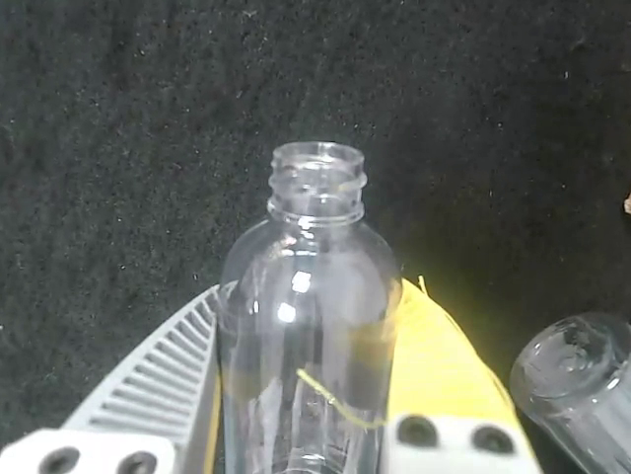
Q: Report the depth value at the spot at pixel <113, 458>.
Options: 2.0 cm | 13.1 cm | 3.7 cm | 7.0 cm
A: 7.0 cm
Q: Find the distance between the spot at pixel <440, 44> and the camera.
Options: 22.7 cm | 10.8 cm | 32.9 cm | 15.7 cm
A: 15.7 cm
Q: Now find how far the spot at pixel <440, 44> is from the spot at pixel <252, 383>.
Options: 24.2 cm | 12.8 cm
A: 12.8 cm
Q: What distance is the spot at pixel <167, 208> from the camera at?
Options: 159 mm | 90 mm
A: 159 mm
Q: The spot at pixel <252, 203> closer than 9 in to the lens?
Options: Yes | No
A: Yes
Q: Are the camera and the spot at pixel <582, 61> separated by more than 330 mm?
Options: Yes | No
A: No
